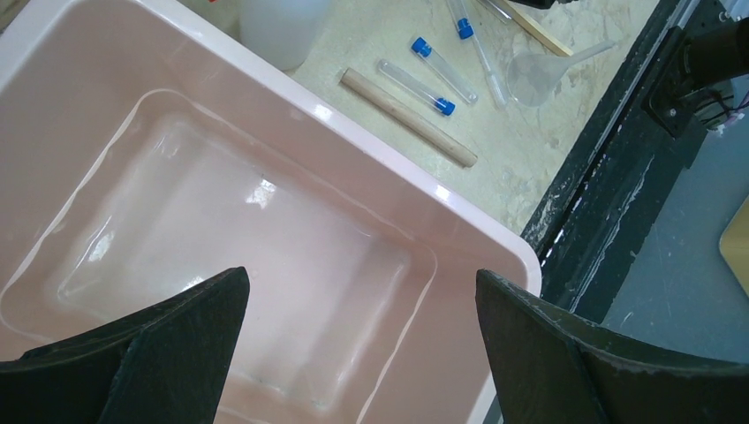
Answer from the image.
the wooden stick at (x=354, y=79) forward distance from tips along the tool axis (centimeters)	23.4
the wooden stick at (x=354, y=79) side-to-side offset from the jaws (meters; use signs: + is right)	-0.015
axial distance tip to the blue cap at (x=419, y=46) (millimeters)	277
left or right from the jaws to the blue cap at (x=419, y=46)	right
